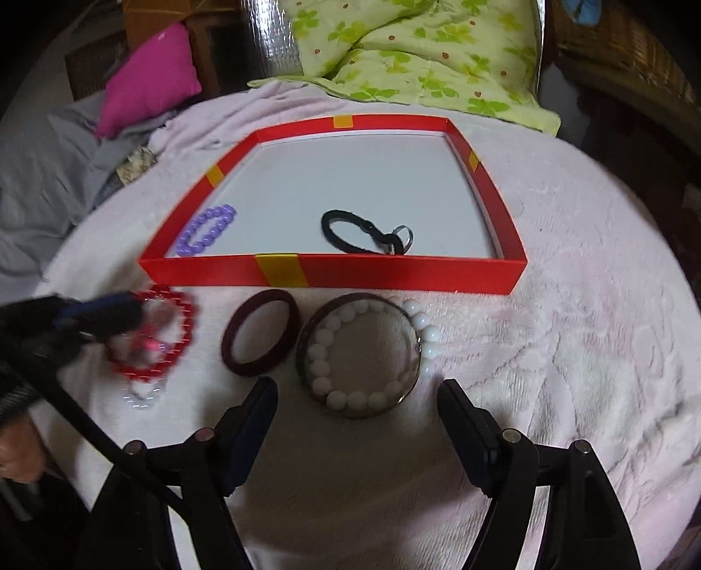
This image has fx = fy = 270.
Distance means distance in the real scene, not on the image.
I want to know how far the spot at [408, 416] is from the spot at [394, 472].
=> As the crow flies, the spot at [408, 416] to the spot at [394, 472] is 2.7 cm.
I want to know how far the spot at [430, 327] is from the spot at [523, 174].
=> As the crow flies, the spot at [430, 327] to the spot at [523, 174] is 25.5 cm.
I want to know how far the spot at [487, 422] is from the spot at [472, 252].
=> As the crow flies, the spot at [487, 422] to the spot at [472, 252] is 12.1 cm.
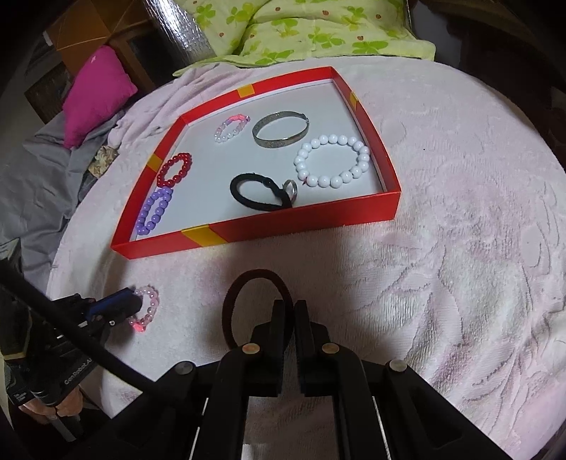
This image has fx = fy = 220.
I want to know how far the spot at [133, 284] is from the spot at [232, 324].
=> As the crow flies, the spot at [133, 284] to the spot at [232, 324] is 13.2 cm.
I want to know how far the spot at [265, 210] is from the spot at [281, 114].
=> As the crow flies, the spot at [265, 210] to the spot at [281, 114] is 14.3 cm.
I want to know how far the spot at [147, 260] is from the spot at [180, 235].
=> As the crow flies, the spot at [147, 260] to the spot at [180, 235] is 7.6 cm.
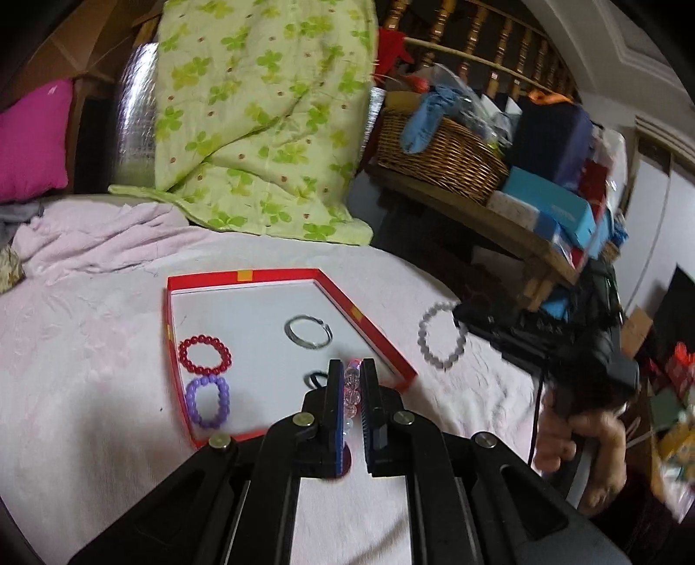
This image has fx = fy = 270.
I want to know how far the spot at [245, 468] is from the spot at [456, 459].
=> As the crow flies, the spot at [245, 468] to the spot at [456, 459] is 6.3 cm.
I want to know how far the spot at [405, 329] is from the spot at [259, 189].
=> As the crow flies, the spot at [405, 329] to the spot at [259, 189] is 61.0 cm.
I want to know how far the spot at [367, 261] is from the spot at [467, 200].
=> As the crow flies, the spot at [367, 261] to the spot at [467, 200] is 32.5 cm.
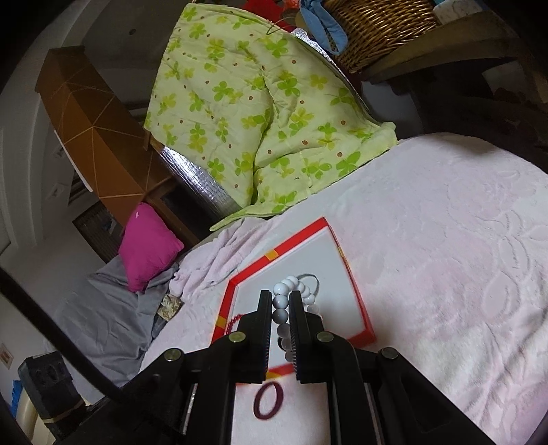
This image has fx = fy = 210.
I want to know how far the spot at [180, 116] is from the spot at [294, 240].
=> As the crow flies, the spot at [180, 116] to the spot at [294, 240] is 90.1 cm.
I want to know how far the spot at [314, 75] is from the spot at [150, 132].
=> As the crow flies, the spot at [314, 75] to the spot at [150, 132] is 90.1 cm.
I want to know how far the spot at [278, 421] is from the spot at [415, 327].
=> As the crow flies, the spot at [278, 421] to the spot at [415, 327] is 18.5 cm.
